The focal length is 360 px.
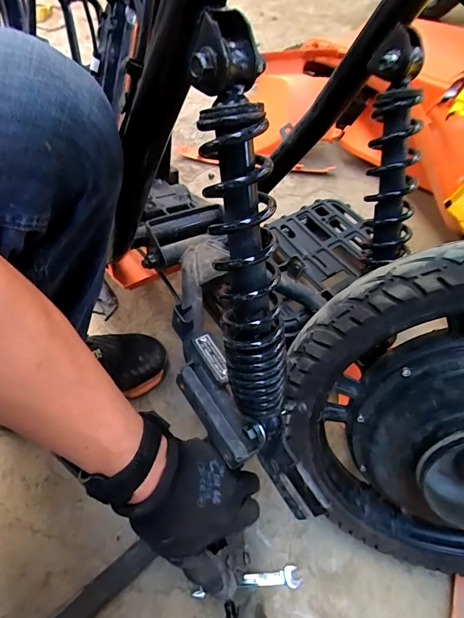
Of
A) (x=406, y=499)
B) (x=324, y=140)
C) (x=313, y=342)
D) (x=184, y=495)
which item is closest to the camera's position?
(x=184, y=495)

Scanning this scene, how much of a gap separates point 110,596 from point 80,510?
0.106 metres

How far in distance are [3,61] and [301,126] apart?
0.303 m

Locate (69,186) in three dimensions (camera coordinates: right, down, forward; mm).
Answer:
(-102, -77, 227)

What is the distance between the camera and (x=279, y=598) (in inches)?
16.89

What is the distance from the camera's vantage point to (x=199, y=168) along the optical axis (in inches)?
33.28

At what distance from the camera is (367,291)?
303 mm

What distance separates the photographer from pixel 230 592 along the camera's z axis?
30.4cm

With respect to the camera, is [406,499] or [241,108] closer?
[241,108]

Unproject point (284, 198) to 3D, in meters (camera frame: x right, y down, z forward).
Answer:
(0.117, -0.244, 0.803)

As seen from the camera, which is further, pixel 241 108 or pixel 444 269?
pixel 444 269

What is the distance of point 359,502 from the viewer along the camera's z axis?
0.425m

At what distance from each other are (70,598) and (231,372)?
1.230 ft

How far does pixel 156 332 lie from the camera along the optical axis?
0.617 metres

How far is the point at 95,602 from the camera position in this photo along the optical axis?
0.422m

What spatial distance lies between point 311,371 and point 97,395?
0.617 feet

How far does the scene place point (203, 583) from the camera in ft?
0.979

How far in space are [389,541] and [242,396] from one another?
0.297 metres

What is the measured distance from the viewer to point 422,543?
1.366 feet

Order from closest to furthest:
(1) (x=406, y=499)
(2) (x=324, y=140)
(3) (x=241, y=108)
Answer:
(3) (x=241, y=108) → (1) (x=406, y=499) → (2) (x=324, y=140)

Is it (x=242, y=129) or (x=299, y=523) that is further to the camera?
(x=299, y=523)

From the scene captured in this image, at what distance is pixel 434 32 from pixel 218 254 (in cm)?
80.4

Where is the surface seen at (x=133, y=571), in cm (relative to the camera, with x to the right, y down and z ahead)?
(-11.8, 31.5, 43.6)
